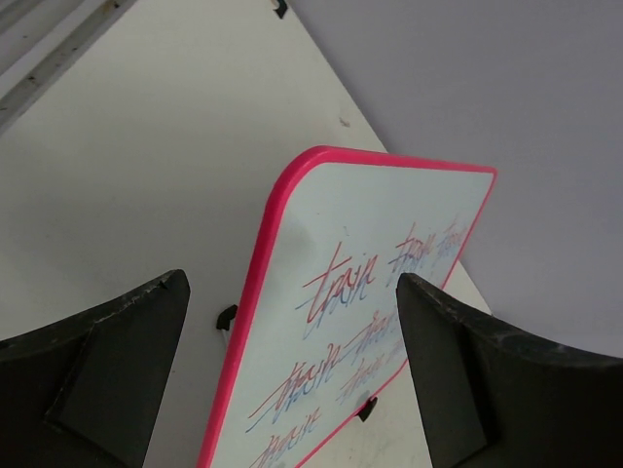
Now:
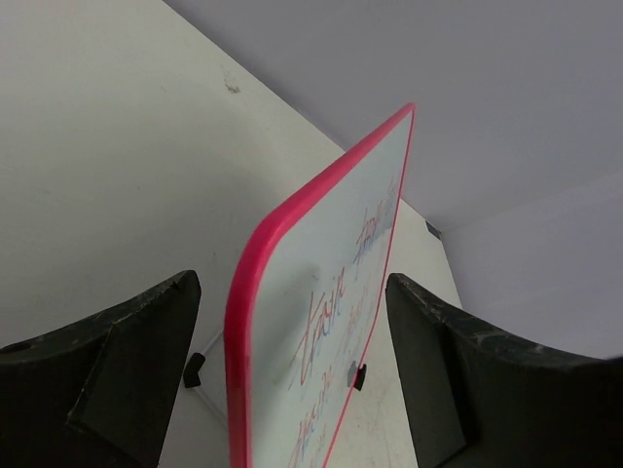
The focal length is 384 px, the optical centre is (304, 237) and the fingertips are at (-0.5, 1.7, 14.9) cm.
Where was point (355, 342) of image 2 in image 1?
[373, 360]
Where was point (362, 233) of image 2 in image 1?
[404, 244]
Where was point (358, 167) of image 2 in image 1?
[420, 173]
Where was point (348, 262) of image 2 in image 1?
[382, 256]
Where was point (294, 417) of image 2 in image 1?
[291, 350]
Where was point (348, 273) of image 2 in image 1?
[381, 269]
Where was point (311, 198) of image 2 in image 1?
[359, 156]
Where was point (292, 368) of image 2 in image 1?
[303, 291]
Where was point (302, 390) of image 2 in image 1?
[306, 329]
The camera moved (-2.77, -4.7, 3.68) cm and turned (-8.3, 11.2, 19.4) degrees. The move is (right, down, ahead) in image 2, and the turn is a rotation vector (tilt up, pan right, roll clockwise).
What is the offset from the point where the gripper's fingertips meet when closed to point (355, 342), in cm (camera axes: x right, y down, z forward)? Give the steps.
Same point in image 1: (373, 360)
Lens distortion: small
Corrected for the turn = (373, 360) rotated by (8.3, -11.2, -19.4) degrees = (323, 284)
Disparity in y = 284 - 342 = -58 px
Pixels from centre = 284 - 237 = 47 px
Depth = (focal length · move down - pixels from centre · move ahead) / disparity = (384 · (-4.7) - 47 · 3.68) / (-58) = (-1804.8 - 172.96) / (-58) = -1977.76 / (-58) = 34.1 cm
Right of the camera = (x - centre x) · depth / focal length = (355 - 304) · 34.1 / 384 = 4.5 cm
Down from the camera = (y - centre y) · depth / focal length = (342 - 237) · 34.1 / 384 = 9.3 cm
Offset = (right, down, depth) - fingertips = (4.5, 9.3, 34.1) - (-0.5, 1.7, 14.9) = (5.0, 7.6, 19.2) cm
Is that point where the fingertips would close? no
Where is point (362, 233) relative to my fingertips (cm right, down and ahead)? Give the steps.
Same point in image 1: (404, 244)
Lens distortion: small
Corrected for the turn = (404, 244) rotated by (8.3, -11.2, -19.4) degrees = (316, 169)
Disparity in y = 169 - 233 = -64 px
Pixels from centre = 169 - 237 = -68 px
Depth = (focal length · move down - pixels from centre · move ahead) / disparity = (384 · (-4.7) - (-68) · 3.68) / (-64) = (-1804.8 - (-250.24)) / (-64) = -1554.56 / (-64) = 24.3 cm
Right of the camera = (x - centre x) · depth / focal length = (362 - 304) · 24.3 / 384 = 3.7 cm
Down from the camera = (y - centre y) · depth / focal length = (233 - 237) · 24.3 / 384 = -0.3 cm
Offset = (right, down, depth) - fingertips = (3.7, -0.3, 24.3) - (-0.5, 1.7, 14.9) = (4.2, -2.0, 9.4) cm
Is that point where the fingertips would close? no
